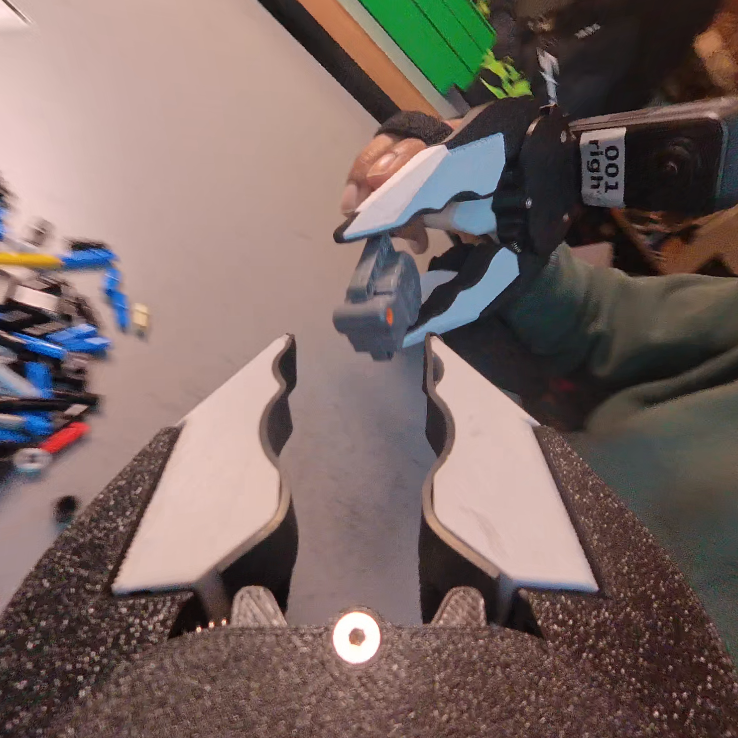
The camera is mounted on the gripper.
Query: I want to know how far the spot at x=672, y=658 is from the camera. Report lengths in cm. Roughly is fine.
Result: Maybe 5 centimeters.
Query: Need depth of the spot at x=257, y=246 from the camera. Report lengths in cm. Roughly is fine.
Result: It's roughly 27 centimeters from the lens.
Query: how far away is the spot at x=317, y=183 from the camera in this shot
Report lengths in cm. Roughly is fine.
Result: The camera is 37 centimeters from the spot at x=317, y=183.
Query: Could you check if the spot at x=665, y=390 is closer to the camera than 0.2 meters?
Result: No.
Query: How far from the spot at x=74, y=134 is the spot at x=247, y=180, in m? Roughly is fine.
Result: 0.11 meters
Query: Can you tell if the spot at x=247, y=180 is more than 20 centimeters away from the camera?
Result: Yes.
